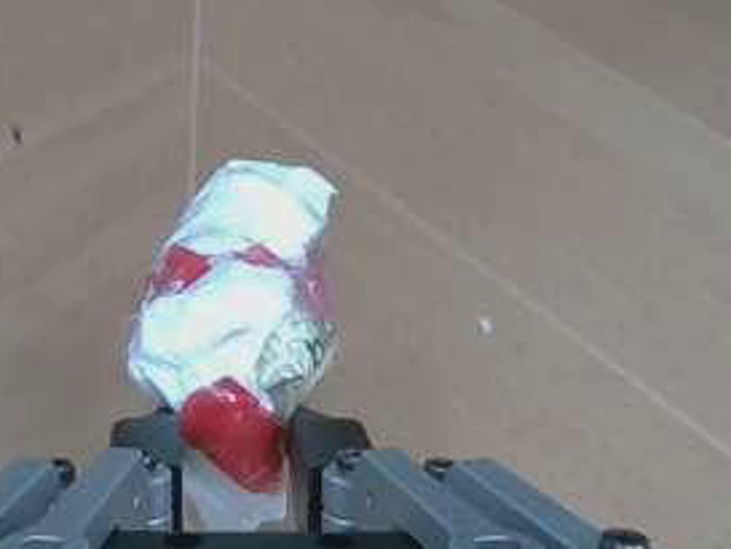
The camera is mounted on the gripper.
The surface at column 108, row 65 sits 39.6 cm from the camera.
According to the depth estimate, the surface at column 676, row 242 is 40.1 cm from the camera.
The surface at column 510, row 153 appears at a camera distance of 41.4 cm.
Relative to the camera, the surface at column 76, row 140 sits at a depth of 36.4 cm.
